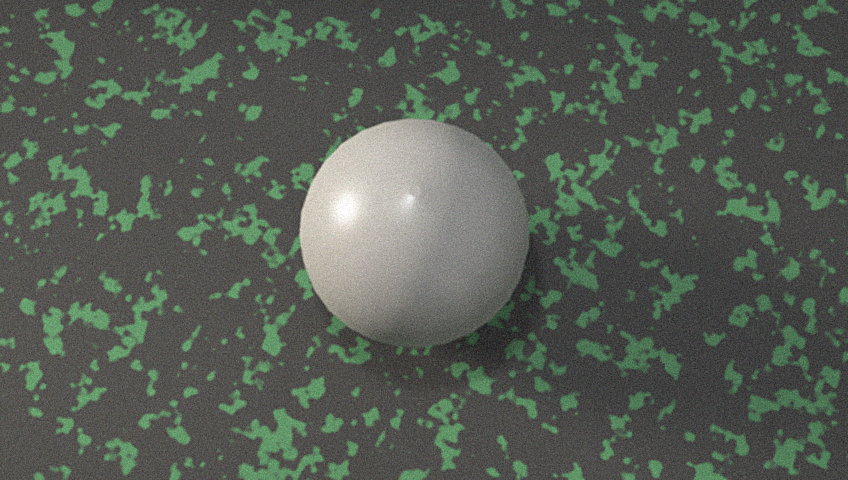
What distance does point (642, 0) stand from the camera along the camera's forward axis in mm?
431

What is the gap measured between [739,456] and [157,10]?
263 millimetres

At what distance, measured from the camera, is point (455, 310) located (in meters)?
0.336

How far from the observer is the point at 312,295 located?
0.391m

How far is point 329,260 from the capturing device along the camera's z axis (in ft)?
1.102

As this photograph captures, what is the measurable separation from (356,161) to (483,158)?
38 mm

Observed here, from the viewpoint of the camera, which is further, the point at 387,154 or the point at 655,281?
the point at 655,281

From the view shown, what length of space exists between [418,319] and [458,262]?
22 millimetres

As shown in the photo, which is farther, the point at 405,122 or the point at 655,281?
the point at 655,281

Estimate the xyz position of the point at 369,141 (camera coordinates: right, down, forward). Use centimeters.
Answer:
(-1.6, -3.0, 34.2)

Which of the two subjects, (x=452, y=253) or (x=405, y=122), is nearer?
(x=452, y=253)

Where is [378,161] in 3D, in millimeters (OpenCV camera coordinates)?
(-13, -23, 333)

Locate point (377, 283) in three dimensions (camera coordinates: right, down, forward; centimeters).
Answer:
(-1.3, 1.3, 33.0)

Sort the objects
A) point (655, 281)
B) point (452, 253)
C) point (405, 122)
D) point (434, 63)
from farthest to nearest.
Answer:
point (434, 63) > point (655, 281) > point (405, 122) > point (452, 253)

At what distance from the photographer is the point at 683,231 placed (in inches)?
15.76

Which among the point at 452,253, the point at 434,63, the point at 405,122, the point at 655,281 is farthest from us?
the point at 434,63

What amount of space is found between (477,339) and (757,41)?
0.513 ft

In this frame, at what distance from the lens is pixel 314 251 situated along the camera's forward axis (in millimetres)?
342

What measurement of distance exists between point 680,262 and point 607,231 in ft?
0.090

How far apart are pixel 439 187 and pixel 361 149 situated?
1.13 inches

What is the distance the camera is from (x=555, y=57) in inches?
16.65

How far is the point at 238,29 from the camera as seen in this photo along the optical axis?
0.426 meters

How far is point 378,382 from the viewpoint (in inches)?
15.02
